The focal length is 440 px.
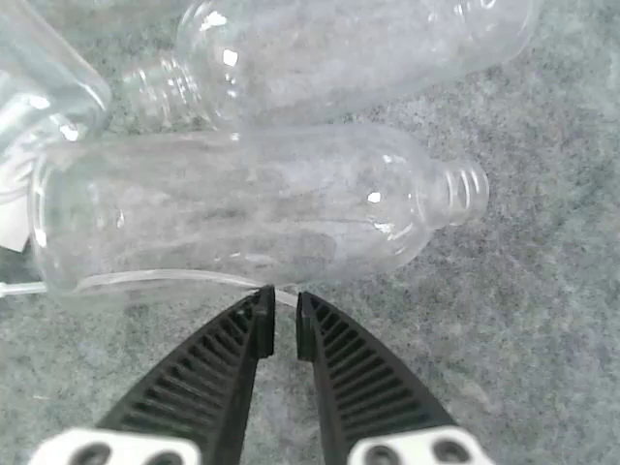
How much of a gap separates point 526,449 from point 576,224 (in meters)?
0.08

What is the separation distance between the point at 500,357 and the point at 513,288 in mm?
24

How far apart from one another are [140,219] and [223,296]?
3.6cm

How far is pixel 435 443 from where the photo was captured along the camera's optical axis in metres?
0.07

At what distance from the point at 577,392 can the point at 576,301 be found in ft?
0.10

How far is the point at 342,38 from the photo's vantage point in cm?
15.3

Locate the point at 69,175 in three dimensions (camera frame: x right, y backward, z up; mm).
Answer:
(-80, -141, 18)

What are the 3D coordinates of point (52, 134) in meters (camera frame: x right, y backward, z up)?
(-0.088, -0.144, 0.033)

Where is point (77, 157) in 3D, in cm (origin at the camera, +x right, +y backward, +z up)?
(-7.9, -14.4, 2.5)

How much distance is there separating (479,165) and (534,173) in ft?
0.07

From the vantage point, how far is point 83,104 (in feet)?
0.48

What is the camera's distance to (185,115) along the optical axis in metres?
0.15

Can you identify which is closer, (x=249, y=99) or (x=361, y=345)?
(x=361, y=345)

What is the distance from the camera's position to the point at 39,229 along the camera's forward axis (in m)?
0.14

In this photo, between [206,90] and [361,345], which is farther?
[206,90]

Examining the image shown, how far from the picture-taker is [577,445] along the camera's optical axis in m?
0.14

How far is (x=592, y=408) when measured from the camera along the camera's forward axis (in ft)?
0.48

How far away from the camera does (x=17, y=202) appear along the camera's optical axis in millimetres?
136

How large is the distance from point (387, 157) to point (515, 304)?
0.217 feet

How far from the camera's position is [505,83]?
158 mm
